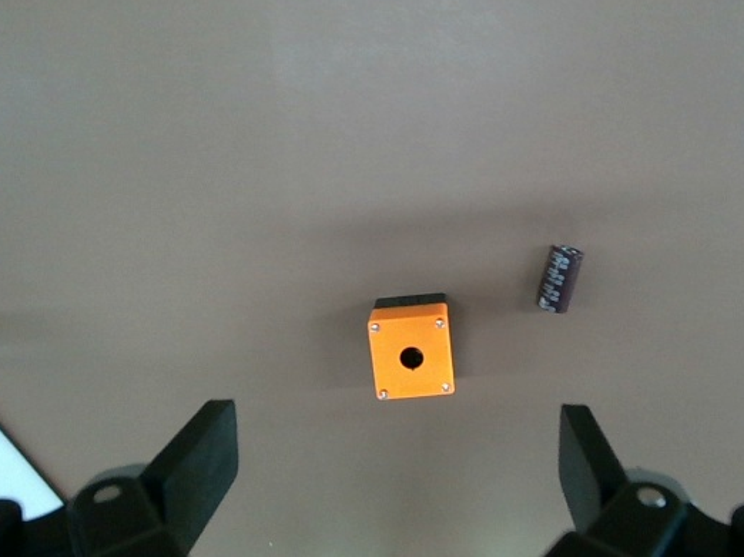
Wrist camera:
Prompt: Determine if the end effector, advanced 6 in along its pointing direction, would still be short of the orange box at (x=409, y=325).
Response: yes

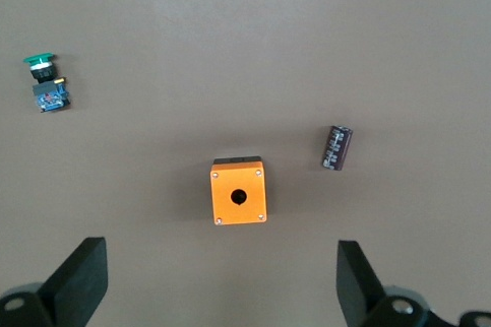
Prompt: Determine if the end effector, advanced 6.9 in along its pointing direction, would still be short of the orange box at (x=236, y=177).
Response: yes

